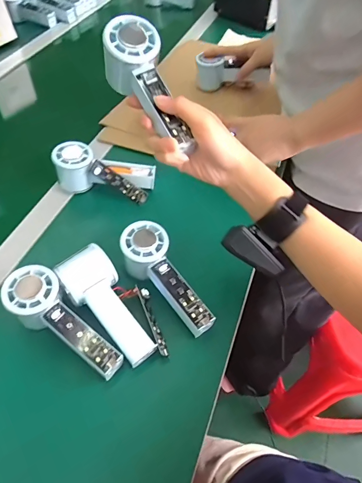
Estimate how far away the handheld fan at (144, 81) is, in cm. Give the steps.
Edge pixels: (136, 15), (183, 153)
Physical size ~ 16.0 cm
Size in the image = sqrt((183 - 136)**2 + (153 - 15)**2) = 146 px
Focal length ~ 340 px
Depth = focal length * physical size / size in the image = 340 * 16.0 / 146 = 37.3 cm
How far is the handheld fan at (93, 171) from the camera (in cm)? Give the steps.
Edge pixels: (51, 161), (155, 176)
Physical size ~ 16.1 cm
Size in the image = sqrt((155 - 51)**2 + (176 - 161)**2) = 105 px
Depth = focal length * physical size / size in the image = 340 * 16.1 / 105 = 52.1 cm
